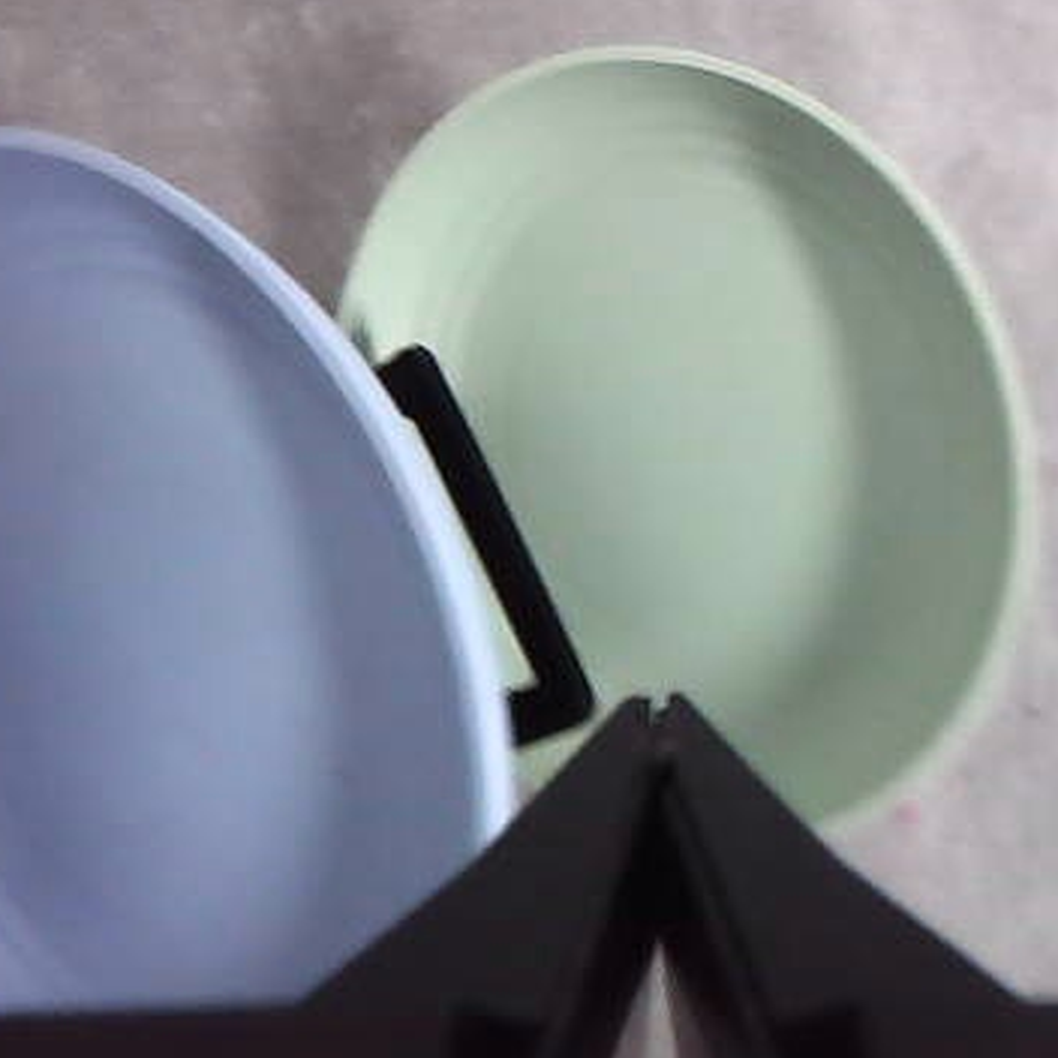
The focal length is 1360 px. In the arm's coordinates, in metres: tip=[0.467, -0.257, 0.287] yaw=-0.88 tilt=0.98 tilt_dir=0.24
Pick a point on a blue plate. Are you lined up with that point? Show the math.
Blue plate: at (61, 584)
Going straight down, the gripper lands at: (37, 1038)
Gap right in the image: about -0.030 m
Gap up in the image: about 0.072 m
Image right, in the arm's axes = (cos(yaw), sin(yaw)) = (cos(-0.88), sin(-0.88)) = (0.637, -0.771)
Image up, in the arm's axes = (-sin(yaw), cos(yaw)) = (0.771, 0.637)
Move = gap right * image right + gap up * image up = -0.030 * (0.637, -0.771) + 0.072 * (0.771, 0.637) = (0.036, 0.069) m
New position = tip + move = (0.467, -0.257) + (0.036, 0.069) = (0.503, -0.188) m
Distance to move = sqrt(0.036^2 + 0.069^2) = 0.078 m
Lined up (within 0.02 m)? 0.078 >= 0.02, so no
